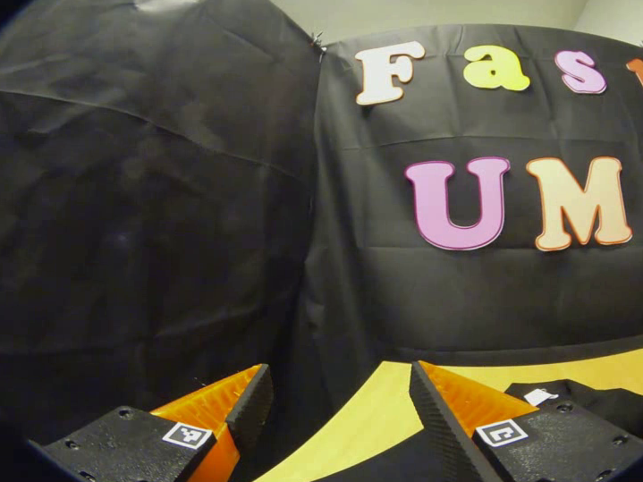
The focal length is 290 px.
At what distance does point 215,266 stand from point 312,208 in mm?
481

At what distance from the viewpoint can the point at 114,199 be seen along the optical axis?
1.043 feet

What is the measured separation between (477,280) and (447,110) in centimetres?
59.8

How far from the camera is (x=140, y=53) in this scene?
0.970 feet

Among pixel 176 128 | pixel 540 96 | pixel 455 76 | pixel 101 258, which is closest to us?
pixel 101 258

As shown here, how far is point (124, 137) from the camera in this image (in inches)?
12.57

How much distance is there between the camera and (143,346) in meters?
0.34

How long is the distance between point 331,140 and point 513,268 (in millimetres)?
763

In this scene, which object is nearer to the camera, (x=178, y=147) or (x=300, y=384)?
(x=178, y=147)

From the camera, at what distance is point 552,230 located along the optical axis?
59.1 cm

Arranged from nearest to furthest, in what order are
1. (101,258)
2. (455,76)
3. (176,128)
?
(101,258)
(176,128)
(455,76)

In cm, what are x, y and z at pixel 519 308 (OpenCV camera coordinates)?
(55.0, 22.6, 63.6)

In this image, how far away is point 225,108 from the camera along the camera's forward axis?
522 mm

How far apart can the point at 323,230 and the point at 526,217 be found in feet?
2.09

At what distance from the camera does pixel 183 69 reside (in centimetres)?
39.6

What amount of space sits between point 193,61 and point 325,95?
2.112 ft

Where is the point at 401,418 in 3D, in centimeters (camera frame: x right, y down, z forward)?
(13.4, 36.3, 39.7)

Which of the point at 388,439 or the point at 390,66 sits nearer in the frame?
the point at 388,439

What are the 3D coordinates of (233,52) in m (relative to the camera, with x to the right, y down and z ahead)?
(-0.223, -0.506, 0.512)

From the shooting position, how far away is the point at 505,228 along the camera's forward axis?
0.66m

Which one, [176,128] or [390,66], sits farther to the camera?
[390,66]

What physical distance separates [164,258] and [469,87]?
97.8 centimetres

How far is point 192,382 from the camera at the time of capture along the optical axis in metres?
0.42
